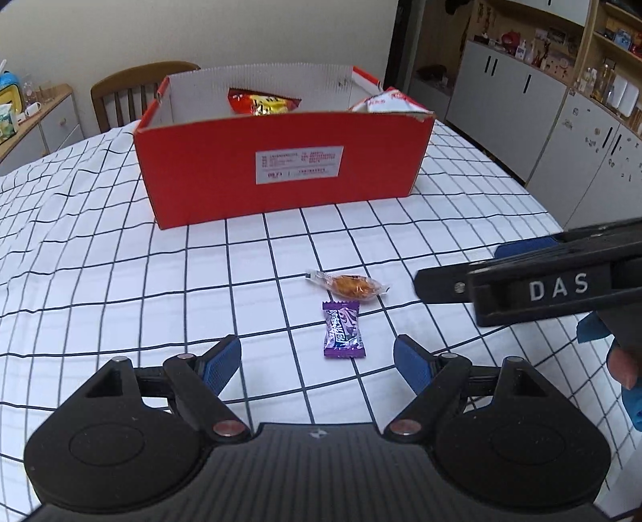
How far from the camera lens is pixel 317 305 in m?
0.228

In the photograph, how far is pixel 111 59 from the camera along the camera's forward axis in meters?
0.669

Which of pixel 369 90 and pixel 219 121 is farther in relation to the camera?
pixel 369 90

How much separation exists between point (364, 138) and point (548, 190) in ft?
6.398

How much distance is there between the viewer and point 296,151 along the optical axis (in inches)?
9.63

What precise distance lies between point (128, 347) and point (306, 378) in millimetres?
133

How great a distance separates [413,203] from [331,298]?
169mm

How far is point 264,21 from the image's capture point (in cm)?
78.4

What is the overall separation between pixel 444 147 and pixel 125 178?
497mm

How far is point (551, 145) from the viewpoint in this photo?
4.428ft

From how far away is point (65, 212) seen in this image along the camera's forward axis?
27.2 cm

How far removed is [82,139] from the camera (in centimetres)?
79.9

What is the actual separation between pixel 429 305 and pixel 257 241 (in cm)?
15.9

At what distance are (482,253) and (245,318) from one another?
246 mm

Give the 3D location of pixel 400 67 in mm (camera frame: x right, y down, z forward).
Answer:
(849, -2036, 2481)

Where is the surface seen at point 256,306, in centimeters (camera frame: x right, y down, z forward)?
(-4.6, 2.9, 22.2)

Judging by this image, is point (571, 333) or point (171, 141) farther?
point (571, 333)

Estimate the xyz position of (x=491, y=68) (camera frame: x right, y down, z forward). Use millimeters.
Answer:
(1279, -1465, 1565)

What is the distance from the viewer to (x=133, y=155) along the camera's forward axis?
35.8cm

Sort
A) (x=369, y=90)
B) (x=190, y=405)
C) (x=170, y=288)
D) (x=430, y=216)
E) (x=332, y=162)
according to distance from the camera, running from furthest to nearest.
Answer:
(x=369, y=90) → (x=430, y=216) → (x=332, y=162) → (x=170, y=288) → (x=190, y=405)

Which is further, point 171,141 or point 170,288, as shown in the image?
point 170,288

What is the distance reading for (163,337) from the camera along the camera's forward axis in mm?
195

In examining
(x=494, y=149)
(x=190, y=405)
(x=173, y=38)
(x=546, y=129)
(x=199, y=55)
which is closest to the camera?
(x=190, y=405)
